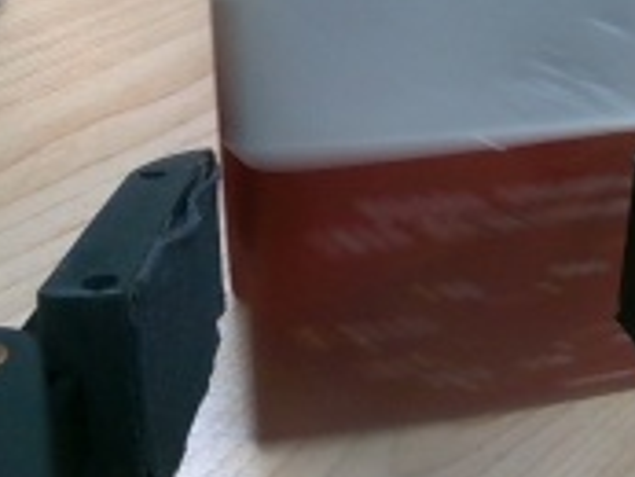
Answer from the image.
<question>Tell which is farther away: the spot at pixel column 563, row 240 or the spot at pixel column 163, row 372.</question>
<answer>The spot at pixel column 563, row 240</answer>
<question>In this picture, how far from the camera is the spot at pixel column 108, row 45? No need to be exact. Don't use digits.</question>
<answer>Twenty-two centimetres</answer>
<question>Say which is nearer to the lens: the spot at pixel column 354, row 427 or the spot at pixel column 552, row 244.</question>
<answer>The spot at pixel column 552, row 244</answer>
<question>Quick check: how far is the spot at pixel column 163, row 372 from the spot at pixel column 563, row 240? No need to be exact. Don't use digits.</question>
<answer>Six centimetres</answer>
